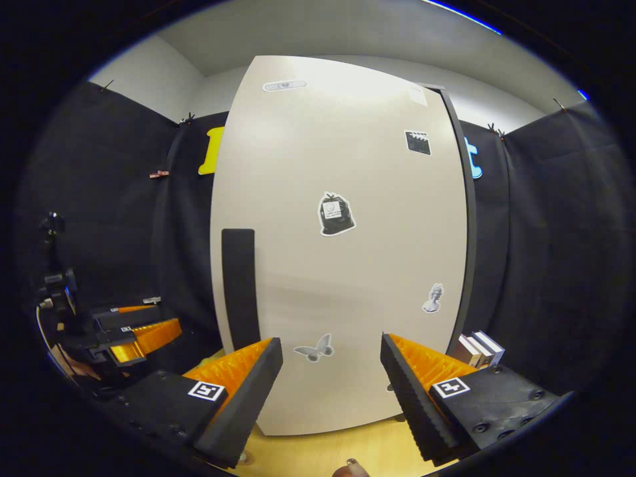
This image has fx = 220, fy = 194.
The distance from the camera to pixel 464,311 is 25.7 centimeters.
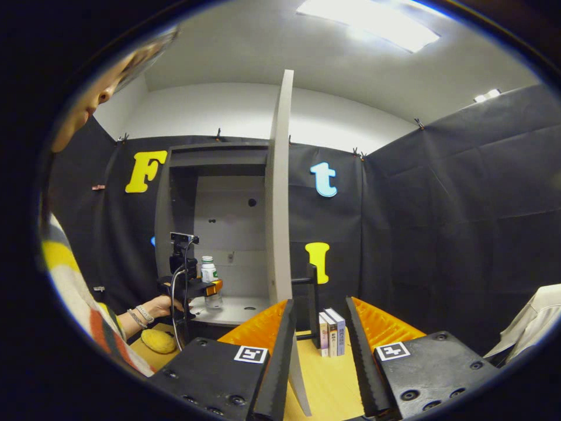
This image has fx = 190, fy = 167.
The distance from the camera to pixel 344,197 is 113.6 centimeters.
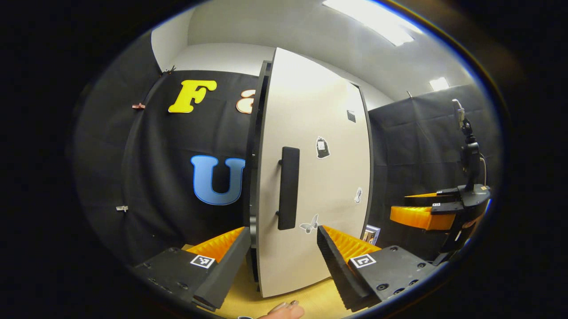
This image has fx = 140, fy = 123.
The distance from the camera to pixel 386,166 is 107.3 centimeters.
